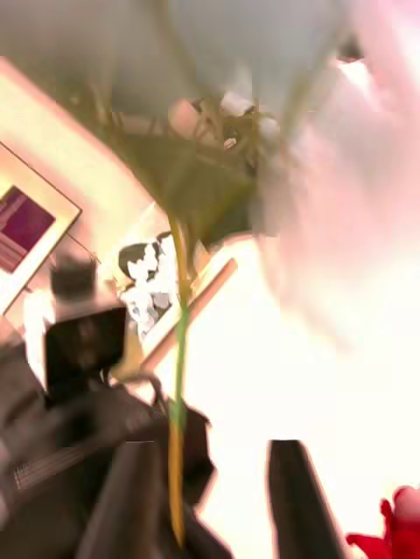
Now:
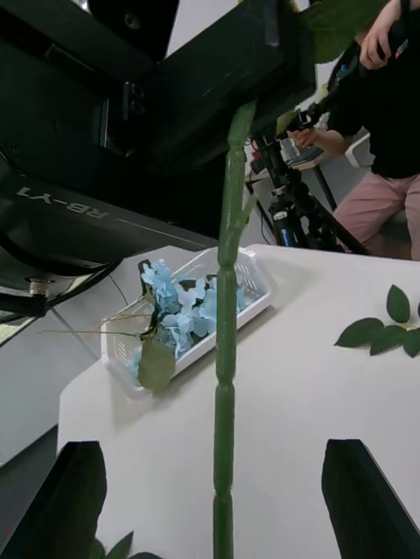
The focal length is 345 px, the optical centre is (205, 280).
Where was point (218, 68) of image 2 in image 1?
moved
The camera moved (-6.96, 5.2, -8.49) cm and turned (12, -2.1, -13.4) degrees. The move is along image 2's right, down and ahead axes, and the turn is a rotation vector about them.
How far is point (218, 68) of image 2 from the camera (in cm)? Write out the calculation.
Match in image 1: it moved, so can't triangulate
Estimated depth ≈ 11.3 cm
